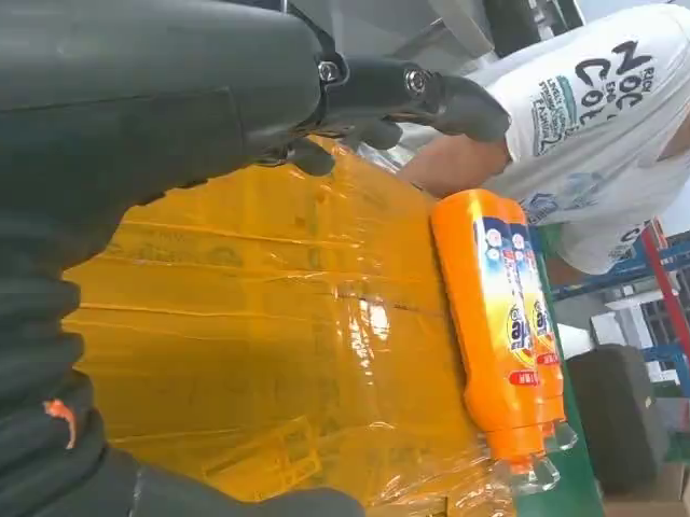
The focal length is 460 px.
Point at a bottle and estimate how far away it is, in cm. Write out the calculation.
Pixel: (471, 231)
Opposite edges: (461, 349), (529, 336)
Apparent size = sqrt((529 - 461)^2 + (349 - 336)^2) = 69 px
True size ≈ 6.8 cm
Depth = focal length * true size / apparent size = 460 * 6.8 / 69 = 45.3 cm
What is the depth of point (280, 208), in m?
0.327
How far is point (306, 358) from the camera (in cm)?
30.3
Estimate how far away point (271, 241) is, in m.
0.310
